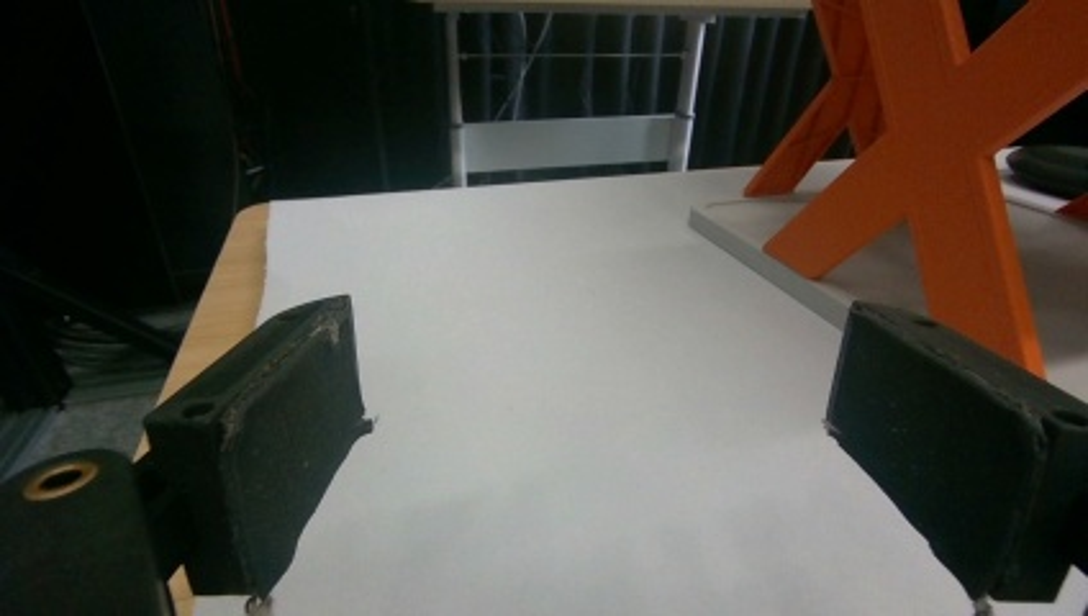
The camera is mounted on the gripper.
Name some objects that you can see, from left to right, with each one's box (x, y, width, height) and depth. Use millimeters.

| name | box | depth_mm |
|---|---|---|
| black curtain | [216, 0, 872, 198] | 1661 |
| grey flat board | [464, 116, 211, 56] | 1798 |
| grey flat board | [688, 162, 400, 236] | 319 |
| orange x-shaped stand | [744, 0, 139, 198] | 354 |
| orange x-shaped stand | [765, 0, 323, 375] | 192 |

